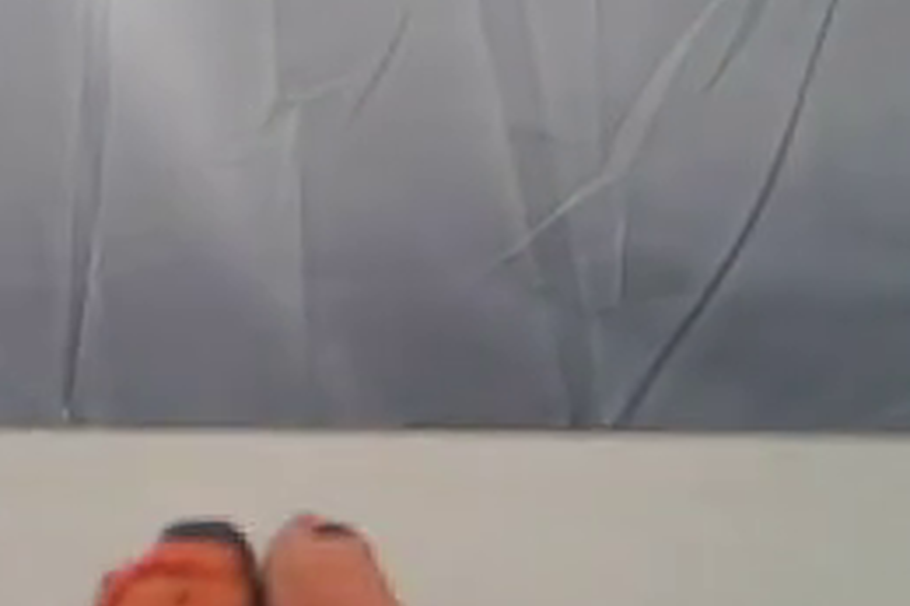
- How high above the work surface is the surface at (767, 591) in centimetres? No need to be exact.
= 0
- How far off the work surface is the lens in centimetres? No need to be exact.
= 35
